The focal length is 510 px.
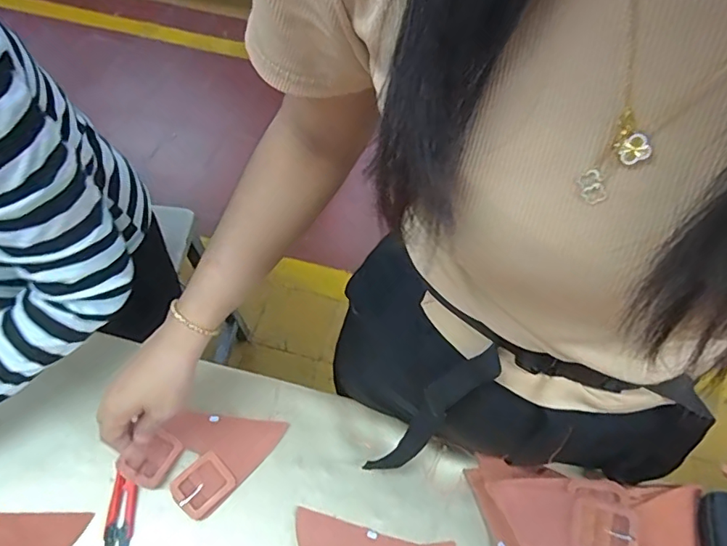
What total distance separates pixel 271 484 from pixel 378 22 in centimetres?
43.5

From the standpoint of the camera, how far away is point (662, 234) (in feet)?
0.686

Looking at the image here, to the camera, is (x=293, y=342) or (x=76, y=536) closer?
(x=76, y=536)

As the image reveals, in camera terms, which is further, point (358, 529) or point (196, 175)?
point (196, 175)

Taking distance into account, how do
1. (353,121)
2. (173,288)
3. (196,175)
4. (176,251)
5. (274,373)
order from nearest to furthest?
(353,121), (173,288), (176,251), (274,373), (196,175)

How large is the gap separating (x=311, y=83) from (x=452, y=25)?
141mm

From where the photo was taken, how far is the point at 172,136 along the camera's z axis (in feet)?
5.904

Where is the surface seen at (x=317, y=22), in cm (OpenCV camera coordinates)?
(-2.4, -13.0, 26.4)

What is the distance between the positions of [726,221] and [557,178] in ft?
0.206

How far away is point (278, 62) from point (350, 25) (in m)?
0.063

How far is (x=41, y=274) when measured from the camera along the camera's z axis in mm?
429

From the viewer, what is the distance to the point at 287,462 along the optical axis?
1.685 feet

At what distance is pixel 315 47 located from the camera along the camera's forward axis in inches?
11.09

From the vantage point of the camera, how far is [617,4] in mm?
178

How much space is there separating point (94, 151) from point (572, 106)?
53.4 centimetres

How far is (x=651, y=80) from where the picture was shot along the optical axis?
187 mm

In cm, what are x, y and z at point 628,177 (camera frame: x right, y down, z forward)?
(10.8, -3.9, 20.8)

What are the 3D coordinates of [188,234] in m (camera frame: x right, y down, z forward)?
(-0.322, -0.071, 0.934)

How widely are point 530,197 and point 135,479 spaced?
1.501 ft

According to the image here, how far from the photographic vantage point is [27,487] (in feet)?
1.584

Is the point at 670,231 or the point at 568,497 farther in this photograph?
the point at 568,497

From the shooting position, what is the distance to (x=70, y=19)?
220.0 cm

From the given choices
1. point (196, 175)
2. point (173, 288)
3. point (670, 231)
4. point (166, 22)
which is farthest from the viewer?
point (166, 22)
